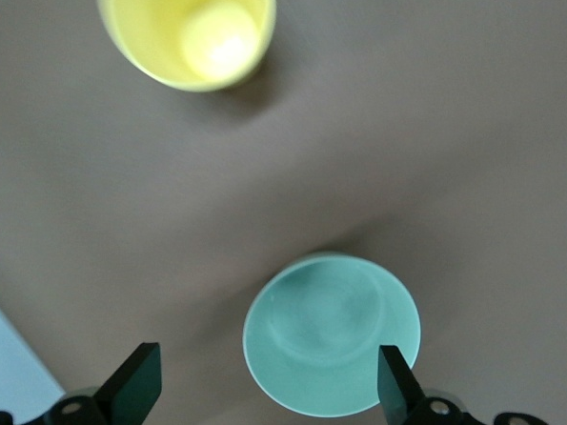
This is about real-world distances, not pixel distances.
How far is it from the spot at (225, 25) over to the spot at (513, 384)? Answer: That's roughly 36.6 cm.
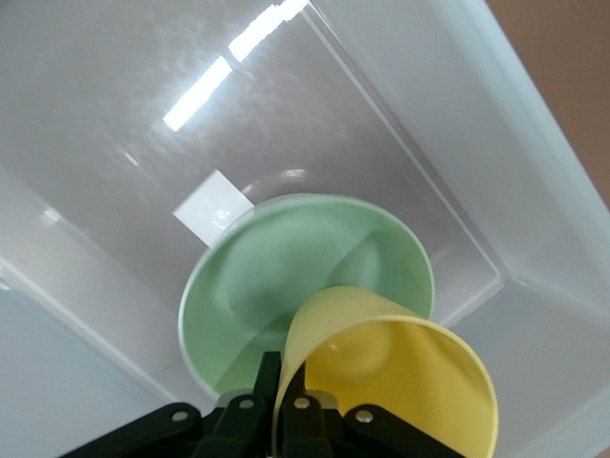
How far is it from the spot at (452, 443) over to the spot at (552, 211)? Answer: That's roughly 9.8 cm.
